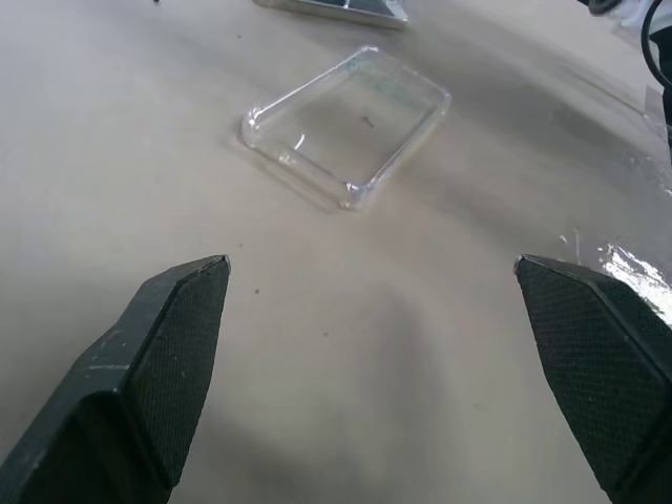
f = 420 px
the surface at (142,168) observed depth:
14.3cm
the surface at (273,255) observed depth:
13.8cm
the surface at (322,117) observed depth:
19.9cm
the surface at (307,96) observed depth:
20.6cm
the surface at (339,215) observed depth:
16.0cm
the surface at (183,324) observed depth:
7.2cm
